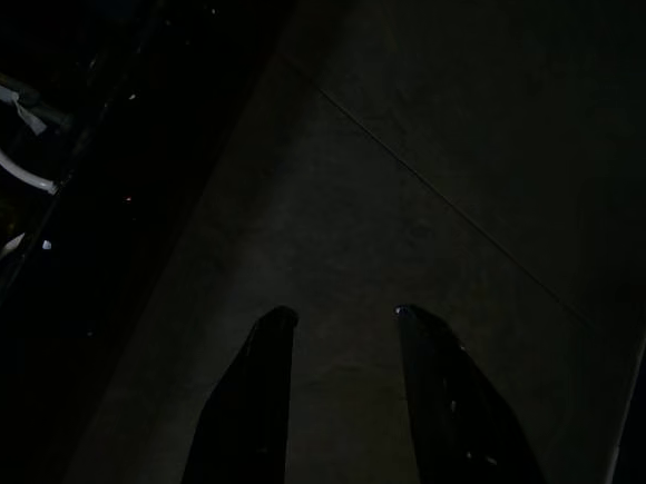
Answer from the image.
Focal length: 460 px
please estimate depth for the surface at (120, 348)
31.0 cm

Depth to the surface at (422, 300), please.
44.3 cm

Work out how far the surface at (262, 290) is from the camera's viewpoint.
36.2 cm

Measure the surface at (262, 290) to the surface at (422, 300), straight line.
16.8 cm

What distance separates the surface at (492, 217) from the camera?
49.3 cm

